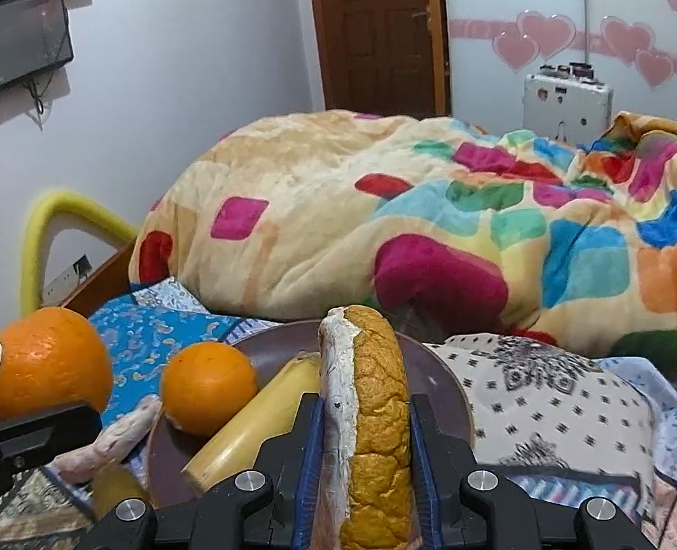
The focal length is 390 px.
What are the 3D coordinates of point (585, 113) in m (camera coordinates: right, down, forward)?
(0.953, -0.665, 1.235)

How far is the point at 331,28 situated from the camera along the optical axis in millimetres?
2326

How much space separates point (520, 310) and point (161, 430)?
14.72 inches

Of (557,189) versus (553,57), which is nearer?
(557,189)

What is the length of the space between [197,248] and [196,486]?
1.673 feet

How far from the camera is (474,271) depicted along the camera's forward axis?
40.6cm

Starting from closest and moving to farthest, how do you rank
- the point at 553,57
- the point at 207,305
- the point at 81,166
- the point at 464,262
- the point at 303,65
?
the point at 464,262
the point at 207,305
the point at 81,166
the point at 553,57
the point at 303,65

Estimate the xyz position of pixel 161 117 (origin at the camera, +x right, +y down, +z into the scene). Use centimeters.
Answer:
(-76.0, -68.8, 147.5)

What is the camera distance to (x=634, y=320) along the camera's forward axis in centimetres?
35.0

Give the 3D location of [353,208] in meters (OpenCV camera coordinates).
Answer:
(0.021, -0.095, 0.557)

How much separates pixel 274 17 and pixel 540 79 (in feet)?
5.451

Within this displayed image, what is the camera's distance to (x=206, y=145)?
5.833 feet

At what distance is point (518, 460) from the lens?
0.187m

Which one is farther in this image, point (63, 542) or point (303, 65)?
point (303, 65)

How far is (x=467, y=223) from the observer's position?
0.502 meters

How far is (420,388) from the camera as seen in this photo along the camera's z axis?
0.762ft

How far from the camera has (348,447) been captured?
0.097 meters

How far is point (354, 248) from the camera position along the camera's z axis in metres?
0.465

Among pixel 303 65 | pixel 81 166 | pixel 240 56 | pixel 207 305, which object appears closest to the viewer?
pixel 207 305

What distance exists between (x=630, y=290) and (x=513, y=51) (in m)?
1.679

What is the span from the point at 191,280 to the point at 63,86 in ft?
3.455

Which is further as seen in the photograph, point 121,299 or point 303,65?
point 303,65

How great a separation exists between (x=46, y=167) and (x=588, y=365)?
1460 millimetres
